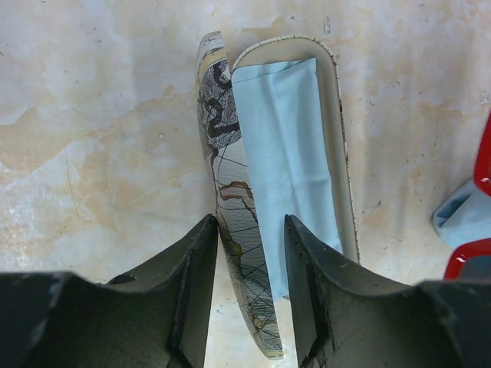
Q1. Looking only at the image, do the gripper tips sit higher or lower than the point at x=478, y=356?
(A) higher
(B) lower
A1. A

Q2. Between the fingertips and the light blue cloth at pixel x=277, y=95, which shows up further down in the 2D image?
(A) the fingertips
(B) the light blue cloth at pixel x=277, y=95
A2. A

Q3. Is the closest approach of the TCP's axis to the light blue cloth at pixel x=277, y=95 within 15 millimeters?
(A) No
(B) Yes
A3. A

